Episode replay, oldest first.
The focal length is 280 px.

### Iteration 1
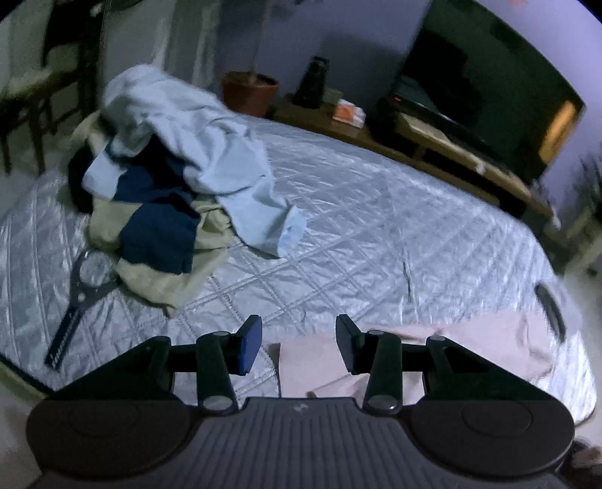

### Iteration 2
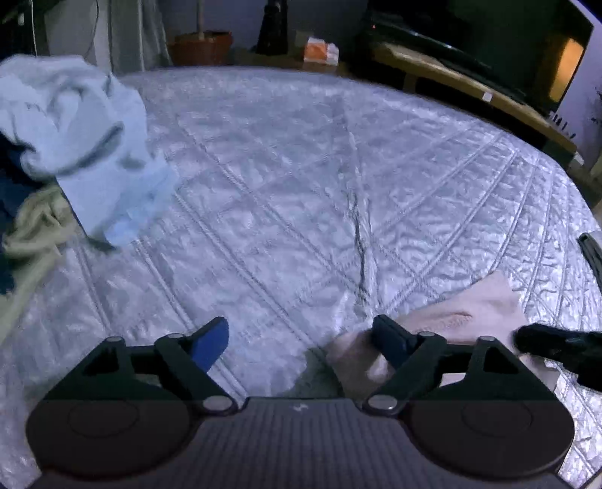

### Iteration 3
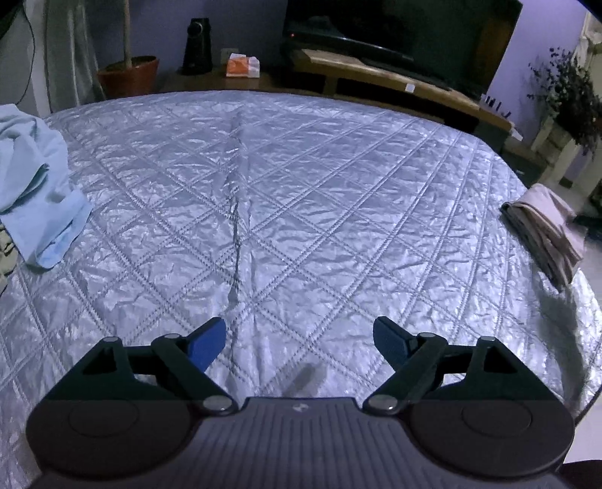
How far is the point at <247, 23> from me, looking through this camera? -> 36.8 inches
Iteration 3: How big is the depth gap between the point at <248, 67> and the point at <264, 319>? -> 27.0 inches
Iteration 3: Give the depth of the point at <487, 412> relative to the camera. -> 1.9 inches
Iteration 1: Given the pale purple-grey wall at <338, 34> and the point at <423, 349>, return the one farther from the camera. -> The pale purple-grey wall at <338, 34>
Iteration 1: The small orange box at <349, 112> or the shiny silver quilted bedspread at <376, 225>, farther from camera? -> The small orange box
